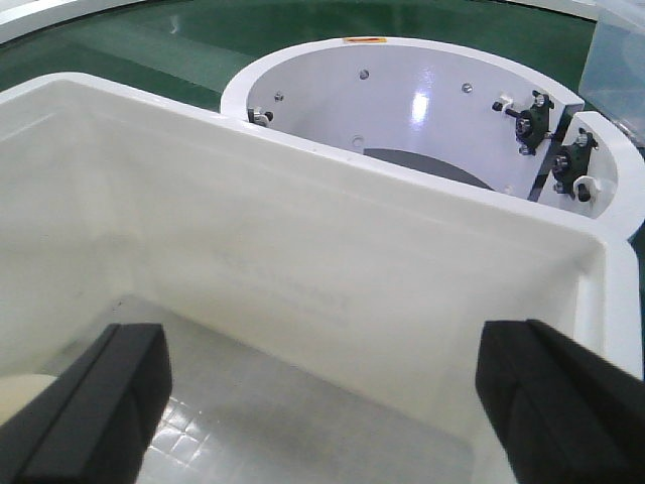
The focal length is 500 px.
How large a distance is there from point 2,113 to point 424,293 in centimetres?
30.1

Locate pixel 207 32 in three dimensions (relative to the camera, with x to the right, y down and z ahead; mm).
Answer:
(-249, -417, 1075)

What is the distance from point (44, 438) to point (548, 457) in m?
0.07

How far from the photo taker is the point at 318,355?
409 millimetres

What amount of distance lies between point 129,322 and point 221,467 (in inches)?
5.89

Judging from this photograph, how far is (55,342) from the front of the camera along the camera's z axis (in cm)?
42.1

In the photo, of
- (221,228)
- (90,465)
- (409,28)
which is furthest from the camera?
(409,28)

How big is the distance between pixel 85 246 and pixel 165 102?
0.16m

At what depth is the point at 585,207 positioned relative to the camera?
0.72 m

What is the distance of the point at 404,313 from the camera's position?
34.1cm

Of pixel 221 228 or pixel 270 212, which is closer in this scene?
pixel 270 212

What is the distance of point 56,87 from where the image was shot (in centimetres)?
35.9

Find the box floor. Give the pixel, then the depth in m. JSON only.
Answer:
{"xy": [303, 404], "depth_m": 0.404}

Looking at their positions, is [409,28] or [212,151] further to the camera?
[409,28]

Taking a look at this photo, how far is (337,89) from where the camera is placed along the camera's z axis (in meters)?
0.99

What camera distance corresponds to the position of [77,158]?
384 mm

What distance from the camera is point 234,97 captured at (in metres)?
0.76

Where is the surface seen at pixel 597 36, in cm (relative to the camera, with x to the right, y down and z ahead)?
(46.5, -32.4, 85.3)
